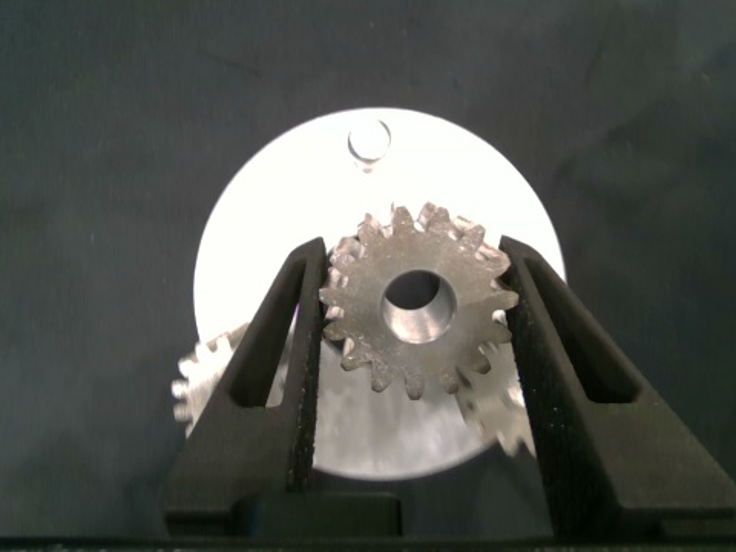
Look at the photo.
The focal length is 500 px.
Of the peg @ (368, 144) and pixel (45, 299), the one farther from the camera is pixel (45, 299).
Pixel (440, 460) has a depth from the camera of 19.0 centimetres.
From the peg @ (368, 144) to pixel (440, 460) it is 12.0 centimetres.
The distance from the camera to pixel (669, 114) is 18.3 centimetres.
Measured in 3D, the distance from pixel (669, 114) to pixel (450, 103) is 8.1 centimetres.
